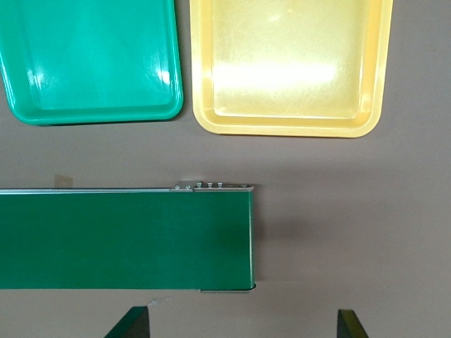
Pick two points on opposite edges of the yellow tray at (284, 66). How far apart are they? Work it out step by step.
Real span ≈ 26.4 cm
Opposite edges: (192, 68), (385, 68)
Span in the image = 385 − 192 = 193 px
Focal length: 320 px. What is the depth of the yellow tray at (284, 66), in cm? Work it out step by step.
Depth = focal length × real span / span in the image = 320 × 26.4 / 193 = 43.8 cm
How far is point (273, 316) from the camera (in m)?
0.56
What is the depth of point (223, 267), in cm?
47.2
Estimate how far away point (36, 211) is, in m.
0.45
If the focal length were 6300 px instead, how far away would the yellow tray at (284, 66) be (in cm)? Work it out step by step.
Depth = focal length × real span / span in the image = 6300 × 26.4 / 193 = 861.8 cm
